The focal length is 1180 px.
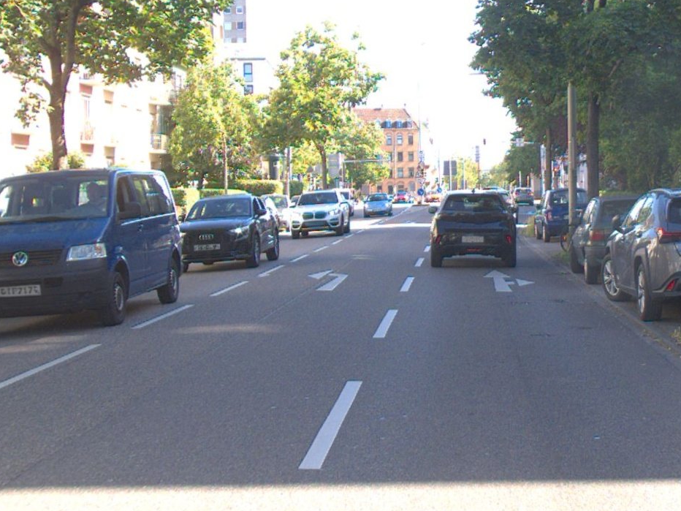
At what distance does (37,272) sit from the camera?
14.6m

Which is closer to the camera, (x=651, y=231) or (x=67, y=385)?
(x=67, y=385)

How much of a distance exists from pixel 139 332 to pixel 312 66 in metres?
55.7

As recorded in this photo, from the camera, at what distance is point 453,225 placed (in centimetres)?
2335

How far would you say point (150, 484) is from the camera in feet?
21.7

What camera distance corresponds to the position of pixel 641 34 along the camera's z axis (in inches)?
812

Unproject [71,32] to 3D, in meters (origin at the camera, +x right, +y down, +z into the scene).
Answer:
(-5.08, -4.06, 23.12)

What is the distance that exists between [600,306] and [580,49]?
7.56 meters

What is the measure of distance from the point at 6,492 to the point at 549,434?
3236 millimetres

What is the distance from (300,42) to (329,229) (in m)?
26.0

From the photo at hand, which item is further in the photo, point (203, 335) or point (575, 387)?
point (203, 335)

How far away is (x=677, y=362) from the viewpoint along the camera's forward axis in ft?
34.9

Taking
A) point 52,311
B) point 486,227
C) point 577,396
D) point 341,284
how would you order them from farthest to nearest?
point 486,227 → point 341,284 → point 52,311 → point 577,396

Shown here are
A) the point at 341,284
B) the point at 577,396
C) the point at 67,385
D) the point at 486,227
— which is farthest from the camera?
the point at 486,227

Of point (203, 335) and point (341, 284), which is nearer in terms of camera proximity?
point (203, 335)

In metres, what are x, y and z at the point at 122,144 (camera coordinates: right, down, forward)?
(-11.97, -5.89, 67.19)

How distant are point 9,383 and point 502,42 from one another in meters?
15.4

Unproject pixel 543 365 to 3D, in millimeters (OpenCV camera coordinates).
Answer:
(1825, 945, 10562)

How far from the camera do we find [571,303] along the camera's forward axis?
53.1 feet

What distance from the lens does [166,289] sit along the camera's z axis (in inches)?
705

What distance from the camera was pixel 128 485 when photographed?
6520mm

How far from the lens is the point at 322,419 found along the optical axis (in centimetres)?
823

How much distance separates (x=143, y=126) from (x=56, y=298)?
61535 mm
